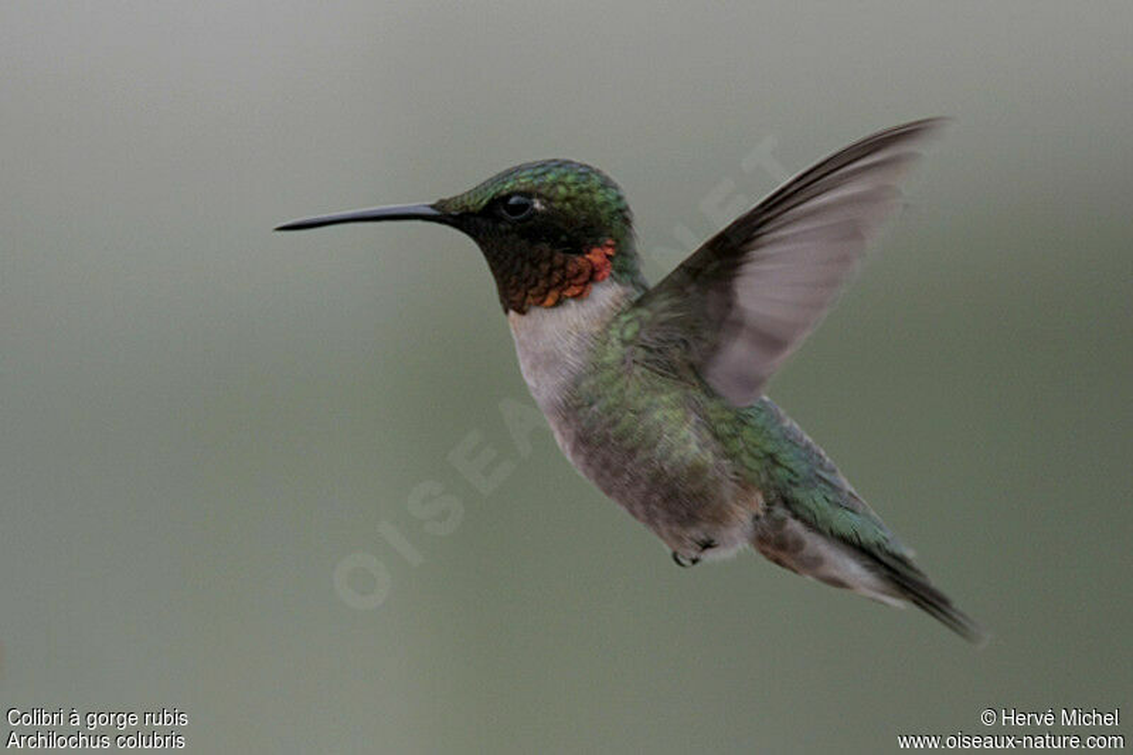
Estimate how far from the lens the ruby-throated hummingbird near [697, 357] is. Use cm. 21.4
